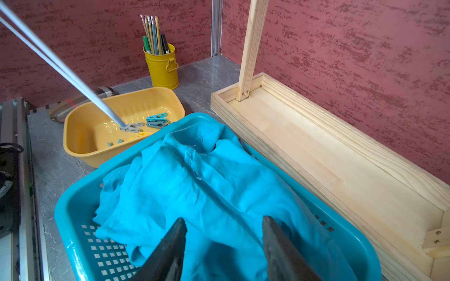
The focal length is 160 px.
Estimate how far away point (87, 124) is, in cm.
39.7
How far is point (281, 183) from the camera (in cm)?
12.7
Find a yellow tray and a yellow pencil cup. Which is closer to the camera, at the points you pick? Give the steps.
Yellow tray: at (91, 129), depth: about 40.7 cm
Yellow pencil cup: at (163, 65), depth: about 48.8 cm
Comparison: 40.7 < 48.8
Answer: yellow tray
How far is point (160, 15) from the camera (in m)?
0.576
